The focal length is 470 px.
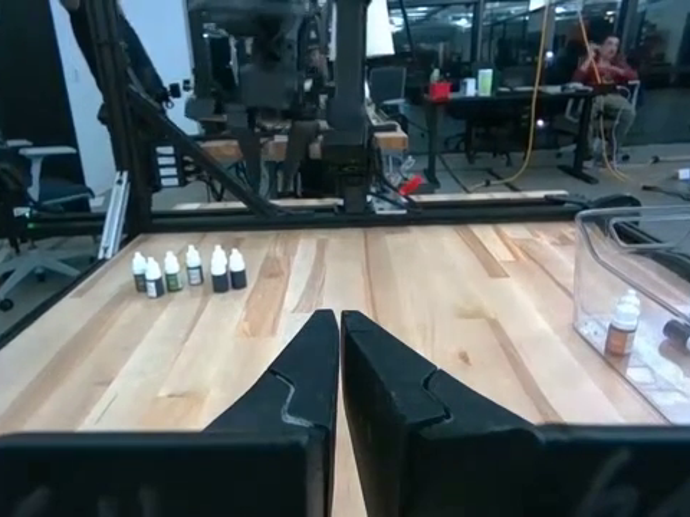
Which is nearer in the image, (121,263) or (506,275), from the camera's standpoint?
(506,275)

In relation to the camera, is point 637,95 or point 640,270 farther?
point 637,95

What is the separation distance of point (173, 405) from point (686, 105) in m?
5.334

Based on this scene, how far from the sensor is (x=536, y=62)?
4.143 m

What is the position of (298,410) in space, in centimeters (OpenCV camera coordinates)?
(-0.6, 2.0, 6.2)

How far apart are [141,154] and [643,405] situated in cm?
71.3

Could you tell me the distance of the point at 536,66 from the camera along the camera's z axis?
415.0 centimetres

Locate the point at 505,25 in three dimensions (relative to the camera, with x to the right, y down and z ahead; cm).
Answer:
(134.5, -198.1, 409.2)

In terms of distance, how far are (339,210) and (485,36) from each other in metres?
3.977

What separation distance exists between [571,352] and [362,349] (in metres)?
0.397

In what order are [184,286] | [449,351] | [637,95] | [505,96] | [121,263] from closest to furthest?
[449,351]
[184,286]
[121,263]
[505,96]
[637,95]

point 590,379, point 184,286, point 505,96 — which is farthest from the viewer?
point 505,96

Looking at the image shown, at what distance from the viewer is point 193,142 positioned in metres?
0.732

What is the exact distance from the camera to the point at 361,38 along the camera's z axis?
679mm

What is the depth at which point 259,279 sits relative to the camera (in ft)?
1.912

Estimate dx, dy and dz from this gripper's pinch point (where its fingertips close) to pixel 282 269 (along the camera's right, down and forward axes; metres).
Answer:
(-0.084, -0.004, 0.507)

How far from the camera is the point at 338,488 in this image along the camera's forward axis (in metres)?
0.290

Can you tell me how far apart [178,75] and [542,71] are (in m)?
3.156

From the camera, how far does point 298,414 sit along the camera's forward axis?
6.1 centimetres

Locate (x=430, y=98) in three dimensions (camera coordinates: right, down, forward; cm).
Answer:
(72.6, -138.8, 413.9)

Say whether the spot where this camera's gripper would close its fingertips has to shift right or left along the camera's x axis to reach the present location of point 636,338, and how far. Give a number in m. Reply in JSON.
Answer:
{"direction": "right", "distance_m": 0.251}

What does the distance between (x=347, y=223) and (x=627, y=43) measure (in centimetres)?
468.5

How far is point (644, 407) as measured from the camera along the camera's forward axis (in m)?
0.360

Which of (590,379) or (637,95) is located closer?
(590,379)

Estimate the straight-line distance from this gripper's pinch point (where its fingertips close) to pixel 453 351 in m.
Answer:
0.340

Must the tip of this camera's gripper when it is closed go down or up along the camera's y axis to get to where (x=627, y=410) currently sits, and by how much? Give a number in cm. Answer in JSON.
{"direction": "down", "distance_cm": 9.1}

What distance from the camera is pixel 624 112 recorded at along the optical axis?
433.5cm
